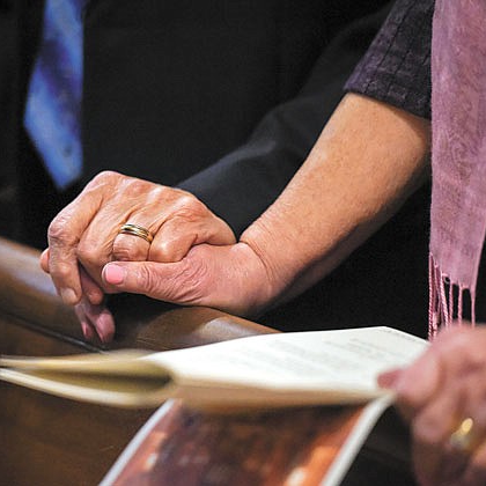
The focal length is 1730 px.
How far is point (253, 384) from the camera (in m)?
0.85
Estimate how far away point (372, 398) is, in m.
0.86
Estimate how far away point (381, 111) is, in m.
1.17
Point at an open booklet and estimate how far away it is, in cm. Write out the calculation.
Pixel: (229, 372)
Endpoints: (0, 378), (427, 344)
Span in the image = √((427 − 0)² + (378 − 344)²) = 428 px
Actual span ≈ 22.0 cm
Depth = focal length × actual span / span in the image = 1730 × 22.0 / 428 = 88.9 cm
